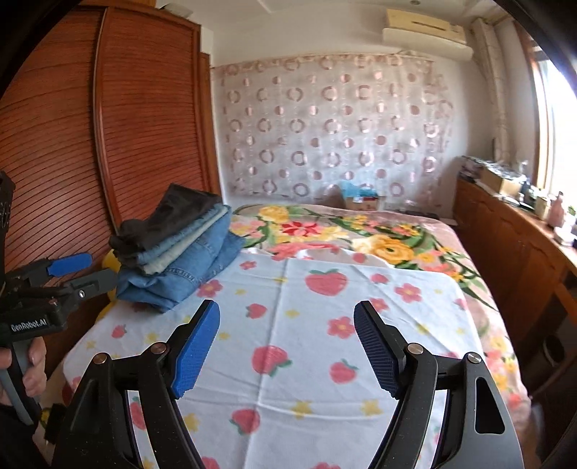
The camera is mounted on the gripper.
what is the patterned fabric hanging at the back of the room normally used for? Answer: covering a window
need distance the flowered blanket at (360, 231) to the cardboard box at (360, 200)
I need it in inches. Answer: The cardboard box at (360, 200) lies at a distance from the flowered blanket at (360, 231) of about 28.0 inches.
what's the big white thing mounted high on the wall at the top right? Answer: it's an air conditioner unit.
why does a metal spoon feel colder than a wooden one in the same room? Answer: metal conducts heat away from your hand faster than wood does.
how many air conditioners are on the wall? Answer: there is one air conditioner.
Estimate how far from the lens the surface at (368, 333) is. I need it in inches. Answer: The distance from the camera to the surface at (368, 333) is 3.8 inches.
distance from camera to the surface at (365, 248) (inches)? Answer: The surface at (365, 248) sits 40.5 inches from the camera.
